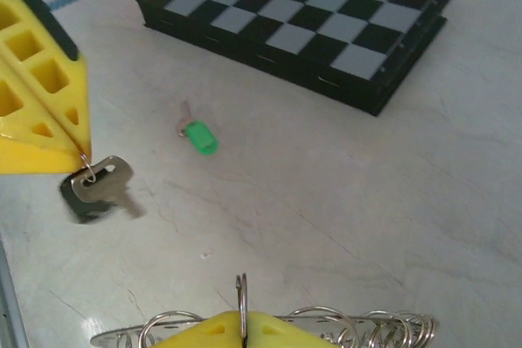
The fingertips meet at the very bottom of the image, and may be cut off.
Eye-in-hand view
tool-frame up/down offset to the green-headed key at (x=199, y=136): Down: 2.6 cm.
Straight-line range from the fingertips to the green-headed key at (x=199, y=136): 29.3 cm.
